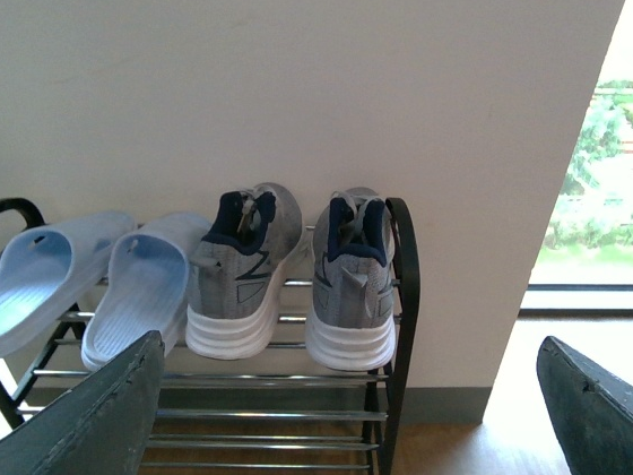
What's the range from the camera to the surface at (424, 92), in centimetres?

53.1 centimetres.

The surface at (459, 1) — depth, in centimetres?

47.9 centimetres from the camera.

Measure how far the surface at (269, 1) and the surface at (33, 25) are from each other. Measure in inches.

Best guess: 10.3 inches.

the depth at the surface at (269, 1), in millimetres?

It's 479 millimetres away.

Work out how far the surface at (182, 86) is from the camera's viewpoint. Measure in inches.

Close to 20.9 inches.

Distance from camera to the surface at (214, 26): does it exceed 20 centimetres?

Yes.

